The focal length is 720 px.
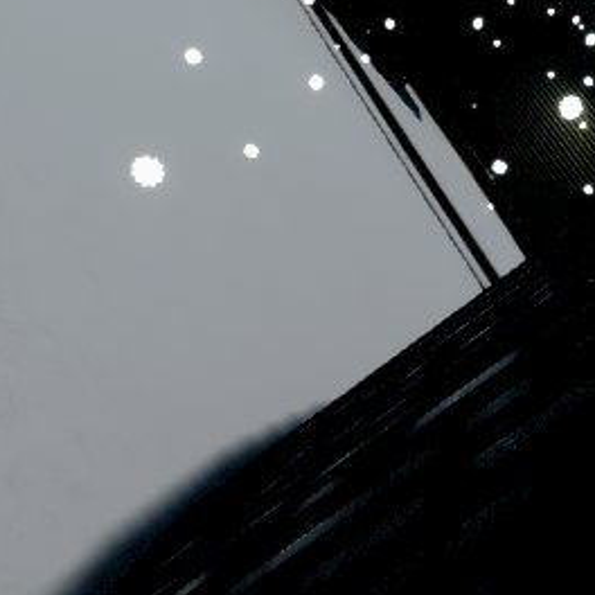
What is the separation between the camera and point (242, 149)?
740cm

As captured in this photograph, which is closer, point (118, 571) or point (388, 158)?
point (118, 571)

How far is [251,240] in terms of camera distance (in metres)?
6.43

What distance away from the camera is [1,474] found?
3.40 metres

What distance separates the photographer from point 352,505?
1855mm

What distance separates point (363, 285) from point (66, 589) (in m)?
4.87

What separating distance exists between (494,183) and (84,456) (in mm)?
16128

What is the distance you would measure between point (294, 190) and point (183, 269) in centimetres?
271

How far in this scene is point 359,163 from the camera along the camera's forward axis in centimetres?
1035

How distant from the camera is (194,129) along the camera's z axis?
6.84m

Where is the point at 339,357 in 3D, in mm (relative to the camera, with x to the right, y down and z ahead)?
(389, 460, 6423)

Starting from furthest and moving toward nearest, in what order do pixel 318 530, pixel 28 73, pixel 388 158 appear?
pixel 388 158 > pixel 28 73 > pixel 318 530

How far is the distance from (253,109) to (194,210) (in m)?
2.75

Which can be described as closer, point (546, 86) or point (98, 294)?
point (98, 294)

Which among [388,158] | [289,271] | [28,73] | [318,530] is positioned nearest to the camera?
[318,530]

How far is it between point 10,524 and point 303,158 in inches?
235

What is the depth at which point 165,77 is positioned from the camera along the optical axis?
6998 millimetres

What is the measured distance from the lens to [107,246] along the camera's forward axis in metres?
4.90

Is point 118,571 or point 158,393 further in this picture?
point 158,393

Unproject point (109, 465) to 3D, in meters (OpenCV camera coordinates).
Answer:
(-0.81, 0.71, 3.82)

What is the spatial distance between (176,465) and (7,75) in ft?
9.24

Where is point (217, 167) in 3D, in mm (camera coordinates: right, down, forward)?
(-698, -1208, 6738)

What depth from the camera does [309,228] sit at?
7529 mm
